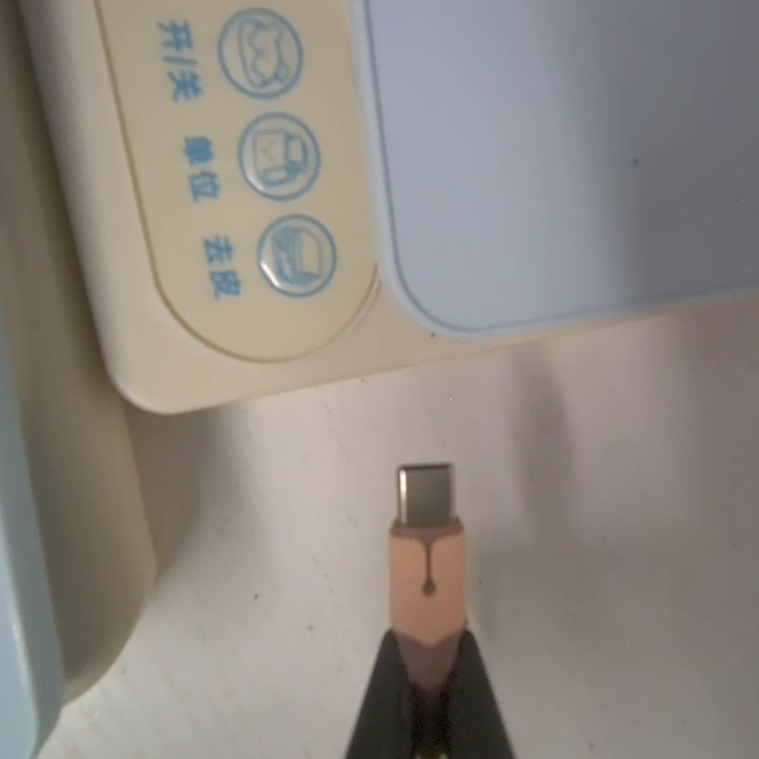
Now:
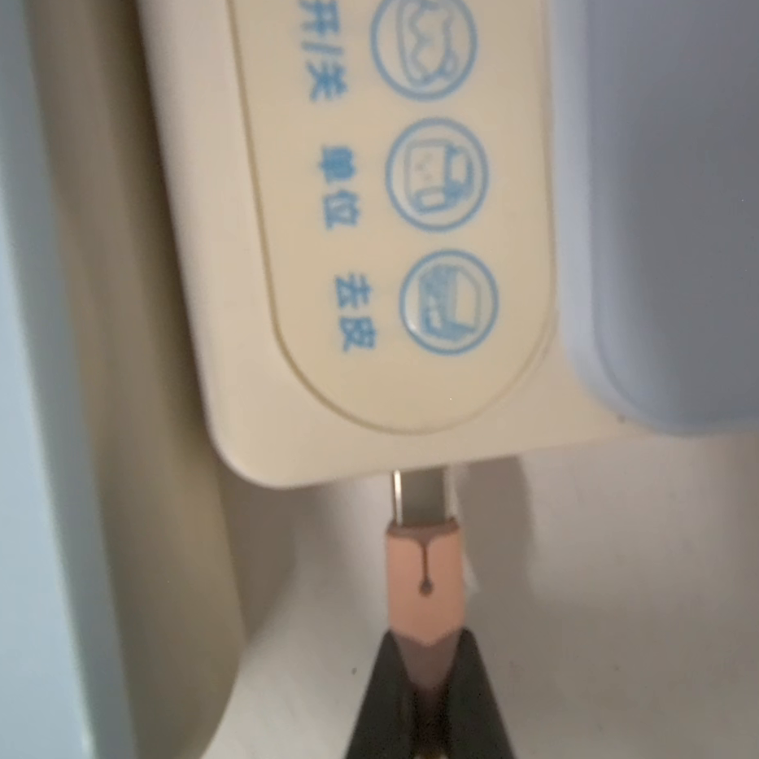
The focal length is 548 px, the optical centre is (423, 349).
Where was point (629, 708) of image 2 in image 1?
[492, 616]
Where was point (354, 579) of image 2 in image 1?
[252, 517]
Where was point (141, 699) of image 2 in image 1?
[60, 602]
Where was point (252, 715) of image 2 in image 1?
[167, 640]
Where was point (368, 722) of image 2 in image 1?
on the gripper
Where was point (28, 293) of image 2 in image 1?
out of view
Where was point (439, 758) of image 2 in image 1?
on the gripper
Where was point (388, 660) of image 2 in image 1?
on the gripper
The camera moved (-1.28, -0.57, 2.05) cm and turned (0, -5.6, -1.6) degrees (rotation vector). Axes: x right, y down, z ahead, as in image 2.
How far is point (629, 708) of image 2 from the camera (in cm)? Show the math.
In image 1: (492, 616)
Lens distortion: small, but non-square pixels can throw off triangulation
Depth by eye ≈ 10.7 cm
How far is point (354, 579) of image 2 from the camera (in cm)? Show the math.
In image 1: (252, 517)
Lens distortion: small, but non-square pixels can throw off triangulation
Depth by eye ≈ 9.5 cm
